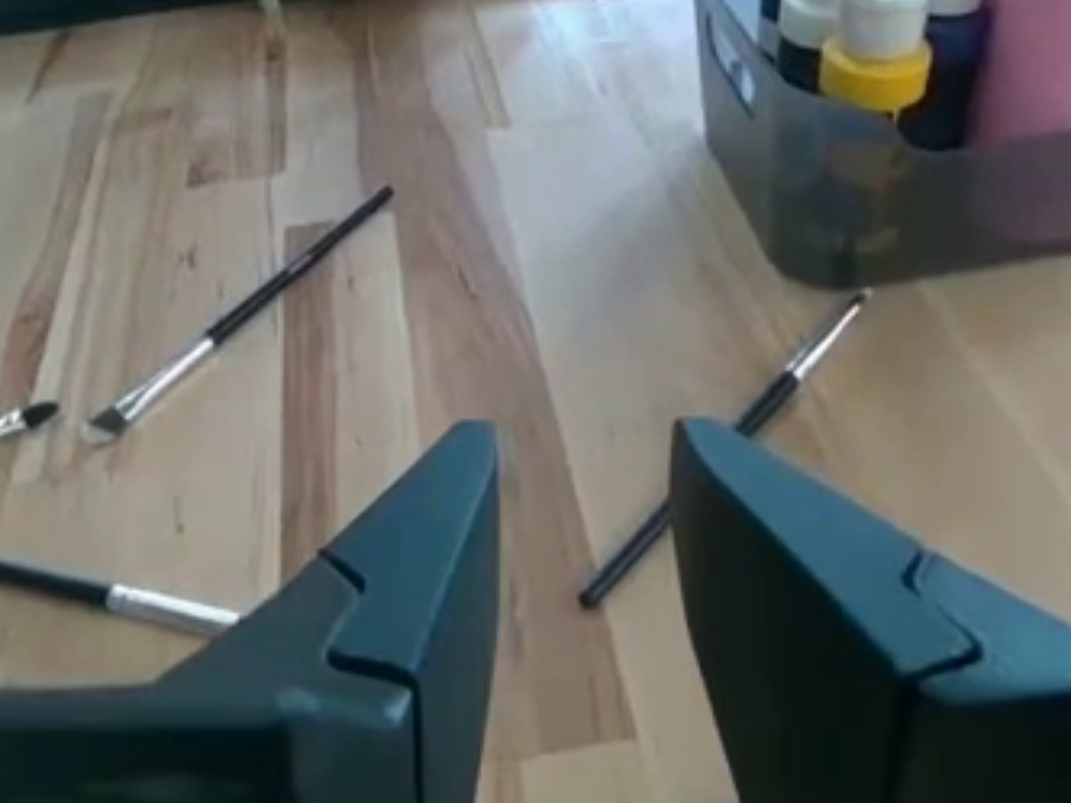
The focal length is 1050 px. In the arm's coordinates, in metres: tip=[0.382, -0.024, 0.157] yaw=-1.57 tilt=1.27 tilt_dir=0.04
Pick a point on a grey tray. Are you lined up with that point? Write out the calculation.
Grey tray: pixel (872, 211)
Where the gripper would land, going straight down: below the picture
Error right in the picture: about 0.095 m
Error up in the picture: about 0.209 m
Picture right, in the arm's axes = (cos(yaw), sin(yaw)) = (cos(-1.57), sin(-1.57)) = (0.001, -1.000)
Picture up, in the arm's axes = (-sin(yaw), cos(yaw)) = (1.000, 0.001)
Move = error right * picture right + error up * picture up = 0.095 * (0.001, -1.000) + 0.209 * (1.000, 0.001) = (0.209, -0.095) m
New position = tip + move = (0.382, -0.024) + (0.209, -0.095) = (0.591, -0.119) m
Length of the move = sqrt(0.209^2 + (-0.095)^2) = 0.230 m
Lined up (within 0.02 m)? 0.230 >= 0.02, so no
